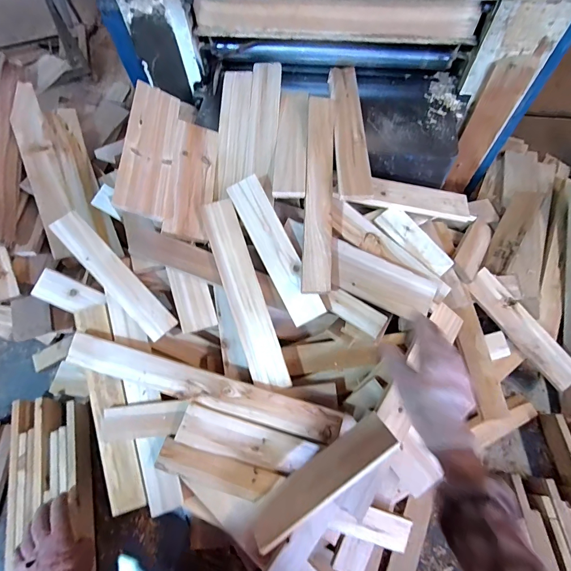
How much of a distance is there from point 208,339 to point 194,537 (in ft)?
1.114

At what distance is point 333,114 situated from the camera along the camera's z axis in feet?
2.158

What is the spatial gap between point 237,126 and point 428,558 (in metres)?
0.857

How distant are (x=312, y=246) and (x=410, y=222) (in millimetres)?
215

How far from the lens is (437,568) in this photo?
1.835ft

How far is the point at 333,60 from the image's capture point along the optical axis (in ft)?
2.325

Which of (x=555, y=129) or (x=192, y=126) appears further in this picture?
(x=555, y=129)

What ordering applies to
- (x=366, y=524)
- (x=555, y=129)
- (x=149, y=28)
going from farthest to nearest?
(x=555, y=129)
(x=149, y=28)
(x=366, y=524)

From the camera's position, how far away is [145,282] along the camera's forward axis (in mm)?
581

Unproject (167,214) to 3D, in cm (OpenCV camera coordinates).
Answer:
(-19.8, -11.9, 56.0)

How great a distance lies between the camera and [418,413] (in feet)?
1.375

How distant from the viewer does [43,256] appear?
2.171 ft

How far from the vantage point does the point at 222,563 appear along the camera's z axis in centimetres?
57.4

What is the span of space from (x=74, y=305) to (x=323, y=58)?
0.688 m

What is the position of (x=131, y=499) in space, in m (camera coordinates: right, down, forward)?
(-0.232, 0.322, 0.500)

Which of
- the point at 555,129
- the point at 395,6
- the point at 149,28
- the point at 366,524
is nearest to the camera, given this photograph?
the point at 366,524

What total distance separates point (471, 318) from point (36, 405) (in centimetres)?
86.2

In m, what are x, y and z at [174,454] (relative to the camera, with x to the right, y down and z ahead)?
(-0.167, 0.254, 0.499)

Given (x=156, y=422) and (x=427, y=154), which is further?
(x=427, y=154)

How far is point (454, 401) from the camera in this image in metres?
0.405

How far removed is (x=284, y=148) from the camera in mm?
637

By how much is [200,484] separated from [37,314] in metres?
0.446
